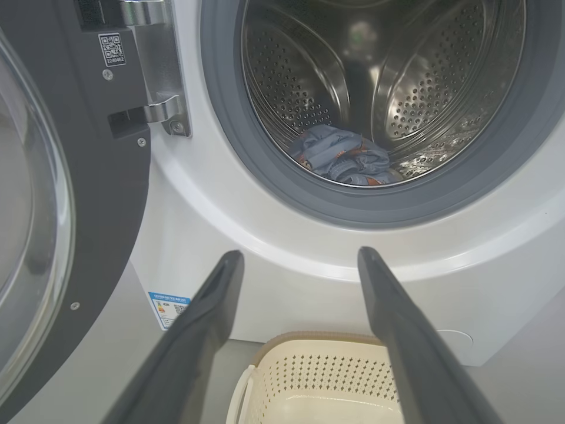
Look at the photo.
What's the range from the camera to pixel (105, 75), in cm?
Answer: 19.9
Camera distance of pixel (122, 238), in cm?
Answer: 26.0
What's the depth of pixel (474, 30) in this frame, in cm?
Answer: 45.9
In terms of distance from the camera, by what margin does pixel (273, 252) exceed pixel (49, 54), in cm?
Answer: 19.9
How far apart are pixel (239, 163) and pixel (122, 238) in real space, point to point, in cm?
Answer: 12.6
